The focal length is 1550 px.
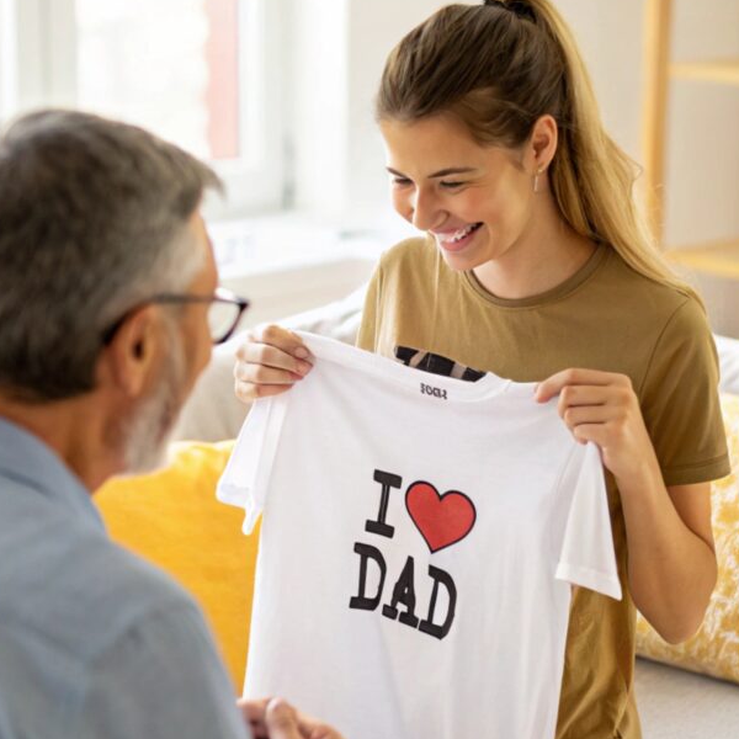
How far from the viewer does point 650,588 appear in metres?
1.58

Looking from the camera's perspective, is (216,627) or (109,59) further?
(109,59)

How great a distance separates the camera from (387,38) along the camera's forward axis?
3.62m

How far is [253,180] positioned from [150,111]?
0.34 metres

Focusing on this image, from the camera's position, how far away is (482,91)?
1621mm

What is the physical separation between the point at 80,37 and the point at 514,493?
7.05 ft

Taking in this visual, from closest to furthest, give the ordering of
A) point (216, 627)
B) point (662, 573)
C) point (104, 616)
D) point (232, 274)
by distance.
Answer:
point (104, 616)
point (662, 573)
point (216, 627)
point (232, 274)

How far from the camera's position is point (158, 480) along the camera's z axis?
216cm

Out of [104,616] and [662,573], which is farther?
[662,573]

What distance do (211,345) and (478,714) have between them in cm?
67

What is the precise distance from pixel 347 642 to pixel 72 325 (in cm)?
82

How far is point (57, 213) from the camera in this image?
3.18 feet

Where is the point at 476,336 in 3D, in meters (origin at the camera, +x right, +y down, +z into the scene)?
(0.12, -0.04, 1.73)

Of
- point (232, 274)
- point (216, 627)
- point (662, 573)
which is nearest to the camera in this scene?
point (662, 573)

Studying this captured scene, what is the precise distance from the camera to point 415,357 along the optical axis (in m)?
1.74

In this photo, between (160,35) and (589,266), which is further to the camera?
(160,35)

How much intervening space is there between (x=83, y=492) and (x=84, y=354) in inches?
3.8

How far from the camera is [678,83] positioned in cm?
433

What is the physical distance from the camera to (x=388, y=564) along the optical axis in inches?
66.5

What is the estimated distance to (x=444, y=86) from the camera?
5.31 ft

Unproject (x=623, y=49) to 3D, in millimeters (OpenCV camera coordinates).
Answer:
(664, -835, 4092)

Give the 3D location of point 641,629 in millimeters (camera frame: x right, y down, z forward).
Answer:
(412, 395, 2359)

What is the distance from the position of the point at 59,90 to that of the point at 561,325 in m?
1.96
